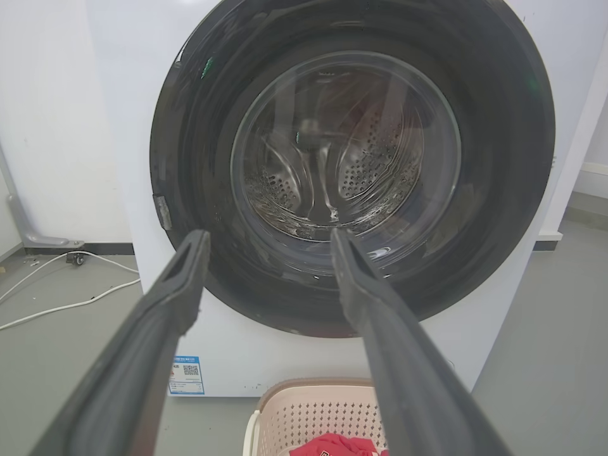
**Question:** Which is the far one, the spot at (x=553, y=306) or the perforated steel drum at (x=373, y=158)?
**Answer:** The spot at (x=553, y=306)

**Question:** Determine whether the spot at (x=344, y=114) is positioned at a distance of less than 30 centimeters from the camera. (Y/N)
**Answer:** N

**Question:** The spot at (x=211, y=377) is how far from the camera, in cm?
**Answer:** 58.5 centimeters

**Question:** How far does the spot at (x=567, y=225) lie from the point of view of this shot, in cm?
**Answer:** 144.7 centimeters

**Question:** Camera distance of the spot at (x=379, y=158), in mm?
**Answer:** 462 millimeters

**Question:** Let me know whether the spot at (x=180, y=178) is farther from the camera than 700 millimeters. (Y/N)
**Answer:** N

